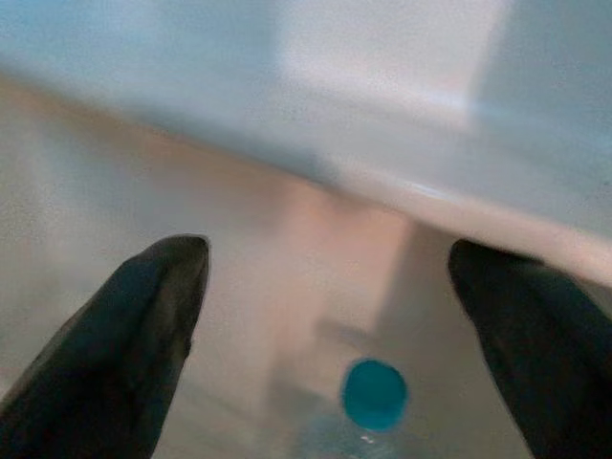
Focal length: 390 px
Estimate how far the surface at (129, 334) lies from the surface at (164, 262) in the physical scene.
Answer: roughly 1.9 centimetres
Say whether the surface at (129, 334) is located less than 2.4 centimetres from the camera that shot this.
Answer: no
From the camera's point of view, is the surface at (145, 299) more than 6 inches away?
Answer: no
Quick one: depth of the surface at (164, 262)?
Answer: roughly 7.6 centimetres
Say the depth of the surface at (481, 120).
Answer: roughly 12.5 centimetres
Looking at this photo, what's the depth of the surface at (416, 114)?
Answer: roughly 12.8 centimetres
